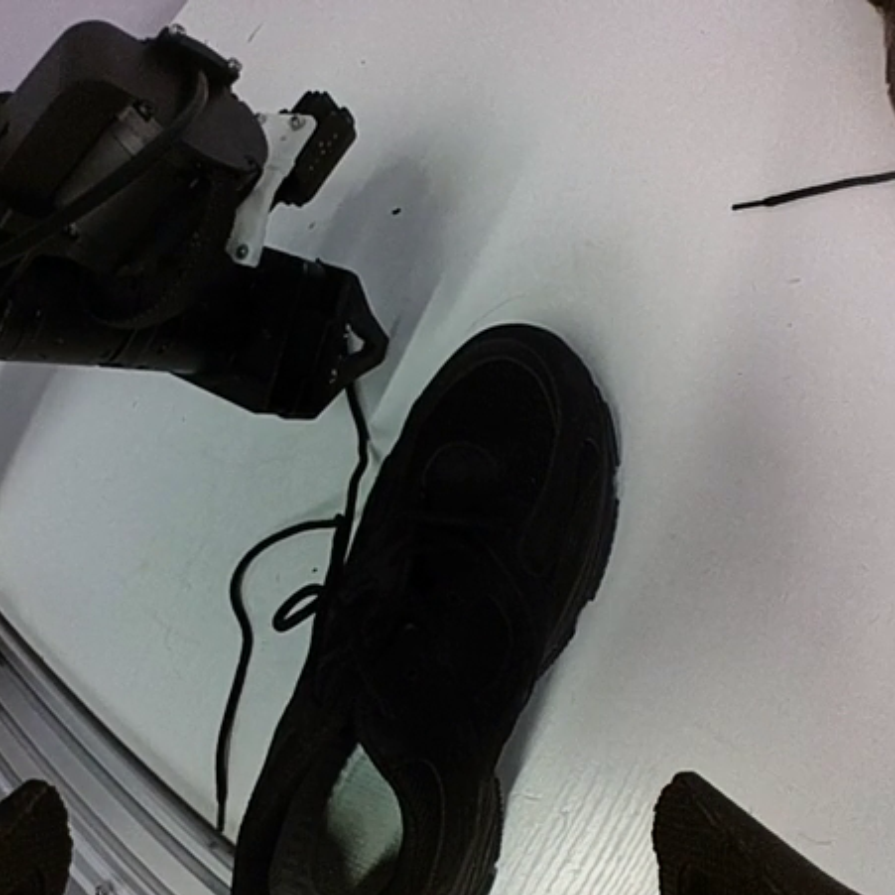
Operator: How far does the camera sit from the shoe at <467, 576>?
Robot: Estimated at 22.6 centimeters.
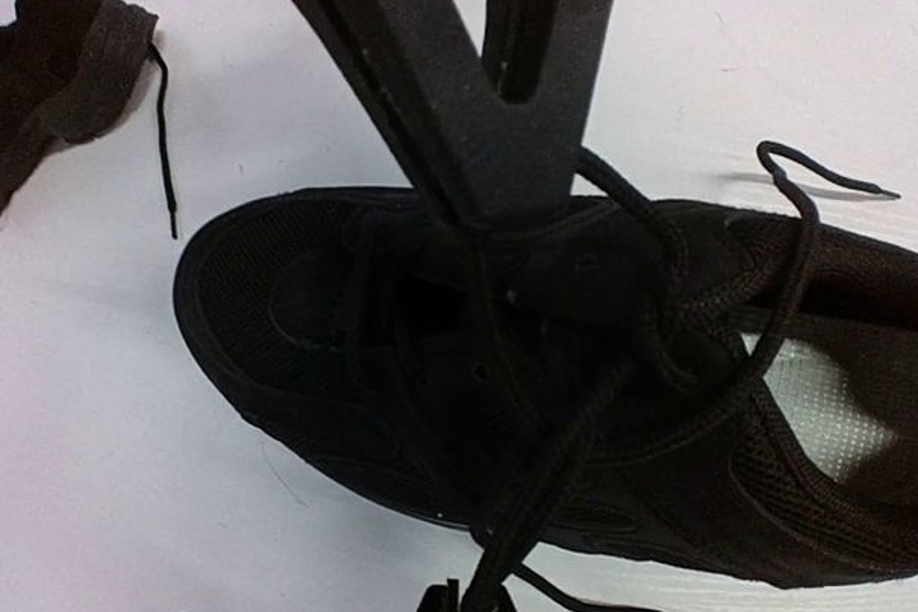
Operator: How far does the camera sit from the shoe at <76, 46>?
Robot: Estimated at 21.2 centimeters.
